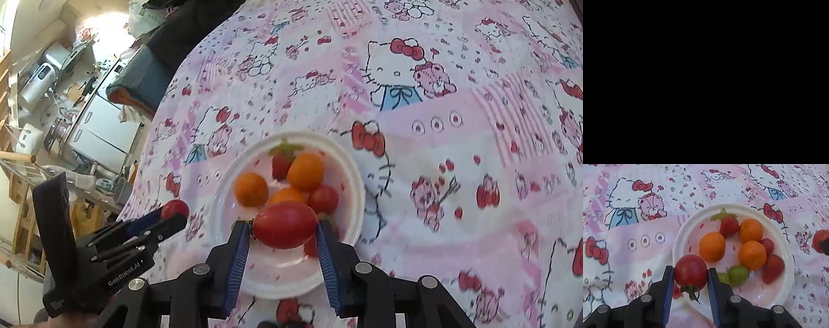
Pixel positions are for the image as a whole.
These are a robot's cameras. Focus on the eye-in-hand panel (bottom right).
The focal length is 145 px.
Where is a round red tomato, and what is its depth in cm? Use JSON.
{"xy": [691, 275], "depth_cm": 10.6}
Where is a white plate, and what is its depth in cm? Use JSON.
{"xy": [680, 234], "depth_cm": 20.9}
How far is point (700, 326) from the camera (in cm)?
16.0
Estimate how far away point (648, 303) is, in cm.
7.3
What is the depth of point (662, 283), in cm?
9.5
